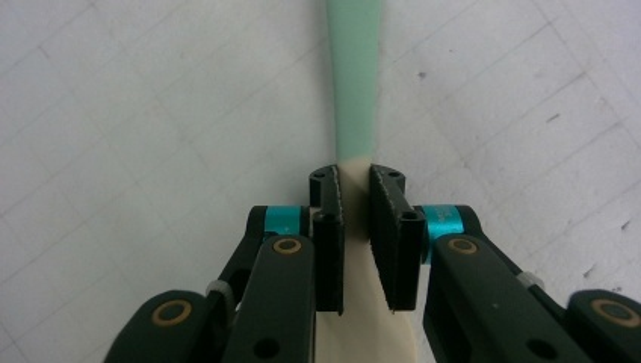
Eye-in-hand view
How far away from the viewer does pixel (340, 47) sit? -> 0.106 metres
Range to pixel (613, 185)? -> 0.104 metres
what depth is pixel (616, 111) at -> 0.104 metres
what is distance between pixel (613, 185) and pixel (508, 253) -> 0.039 metres
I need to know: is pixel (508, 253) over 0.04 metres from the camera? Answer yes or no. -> yes
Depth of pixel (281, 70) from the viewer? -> 0.108 metres
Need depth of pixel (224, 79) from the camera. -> 0.109 metres
